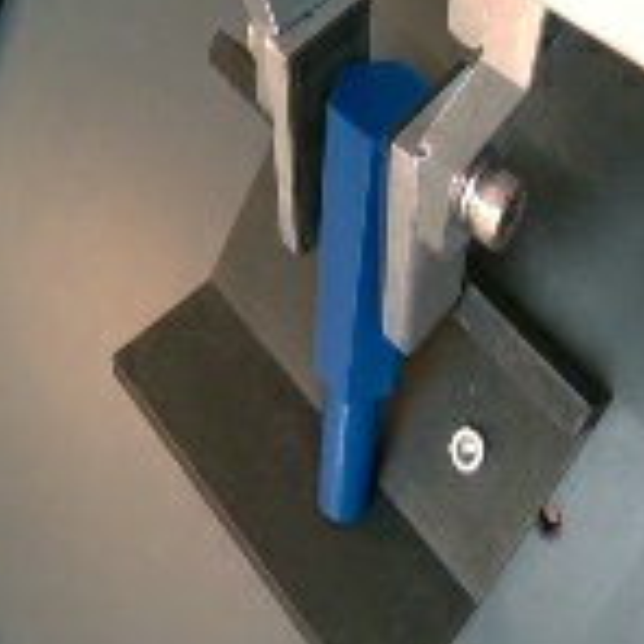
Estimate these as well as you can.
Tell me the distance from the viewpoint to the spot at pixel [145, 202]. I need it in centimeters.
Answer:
Roughly 26.0 centimeters.
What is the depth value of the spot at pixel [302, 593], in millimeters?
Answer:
That's 184 millimeters.
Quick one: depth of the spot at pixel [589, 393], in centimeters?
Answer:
Its depth is about 15.4 centimeters.
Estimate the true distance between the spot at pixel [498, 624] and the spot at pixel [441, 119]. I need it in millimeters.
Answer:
Close to 129 millimeters.
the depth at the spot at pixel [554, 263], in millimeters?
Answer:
Its depth is about 190 millimeters.
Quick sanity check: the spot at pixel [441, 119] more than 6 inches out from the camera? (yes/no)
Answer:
no
